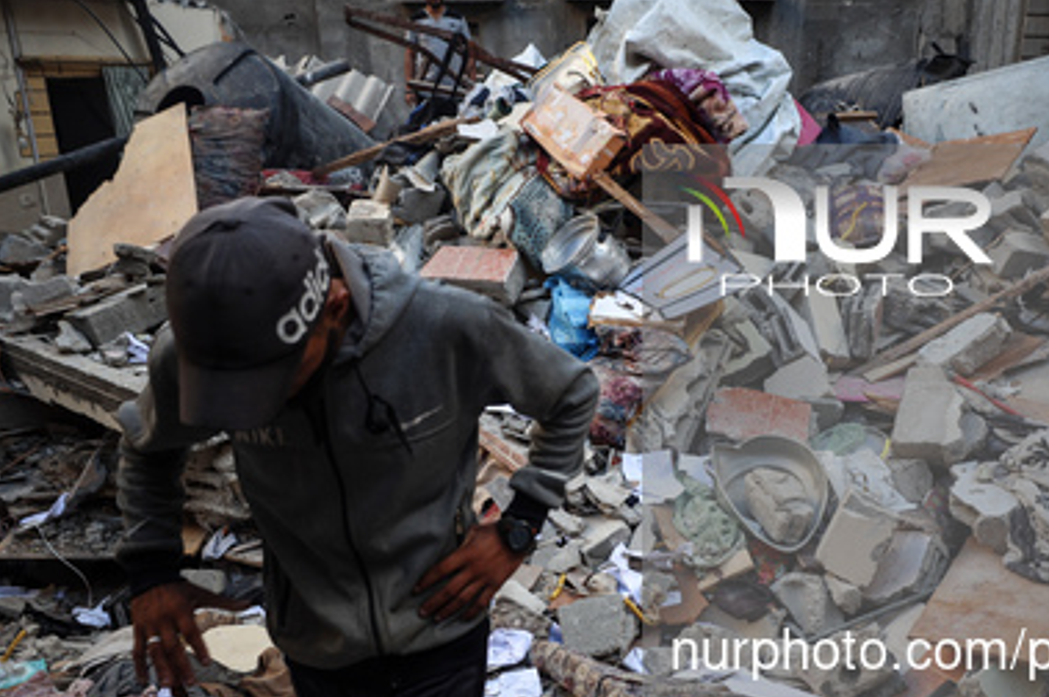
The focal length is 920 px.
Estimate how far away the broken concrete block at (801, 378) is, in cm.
524.6
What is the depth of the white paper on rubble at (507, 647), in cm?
367.2
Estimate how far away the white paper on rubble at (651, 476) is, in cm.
476.4
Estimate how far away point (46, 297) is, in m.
5.402
